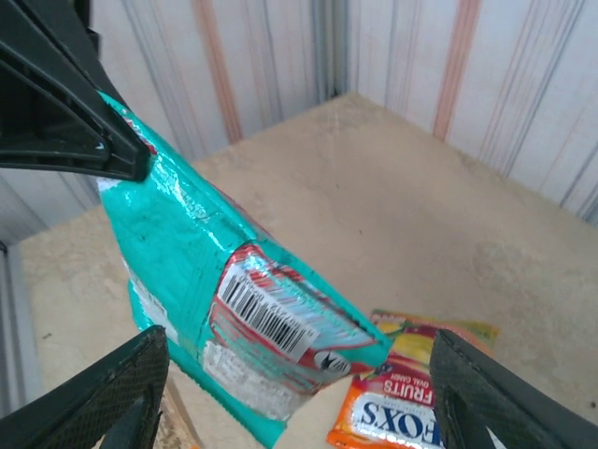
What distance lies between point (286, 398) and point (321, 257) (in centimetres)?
37.2

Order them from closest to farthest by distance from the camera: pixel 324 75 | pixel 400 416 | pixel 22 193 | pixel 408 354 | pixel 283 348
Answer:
pixel 283 348
pixel 400 416
pixel 408 354
pixel 22 193
pixel 324 75

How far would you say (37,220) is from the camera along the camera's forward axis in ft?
2.18

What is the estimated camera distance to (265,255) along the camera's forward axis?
0.12 metres

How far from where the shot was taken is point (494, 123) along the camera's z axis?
567 mm

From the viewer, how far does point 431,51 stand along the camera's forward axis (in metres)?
0.60

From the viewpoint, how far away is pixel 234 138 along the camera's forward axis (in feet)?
2.62

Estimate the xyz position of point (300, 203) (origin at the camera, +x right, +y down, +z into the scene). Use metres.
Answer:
(0.006, -0.030, 0.594)

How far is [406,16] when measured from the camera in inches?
24.00

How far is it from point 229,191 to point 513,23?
1.559 feet

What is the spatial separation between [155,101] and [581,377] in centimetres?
72.4

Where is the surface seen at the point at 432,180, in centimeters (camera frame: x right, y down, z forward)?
(22.1, -6.9, 60.0)

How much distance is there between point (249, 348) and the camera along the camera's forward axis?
0.13 metres

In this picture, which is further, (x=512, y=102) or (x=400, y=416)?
(x=512, y=102)

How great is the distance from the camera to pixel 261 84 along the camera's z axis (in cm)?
75.8

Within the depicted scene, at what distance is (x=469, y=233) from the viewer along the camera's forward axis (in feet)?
1.70

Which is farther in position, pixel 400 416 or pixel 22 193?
pixel 22 193

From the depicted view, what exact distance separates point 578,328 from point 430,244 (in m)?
0.19

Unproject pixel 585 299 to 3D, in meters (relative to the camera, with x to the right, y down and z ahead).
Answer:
(0.344, 0.092, 0.434)

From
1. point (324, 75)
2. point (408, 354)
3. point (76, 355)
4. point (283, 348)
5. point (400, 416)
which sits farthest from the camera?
point (324, 75)

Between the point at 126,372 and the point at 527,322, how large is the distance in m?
0.47

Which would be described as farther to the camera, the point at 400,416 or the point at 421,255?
the point at 421,255

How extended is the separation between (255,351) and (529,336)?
40.2 centimetres
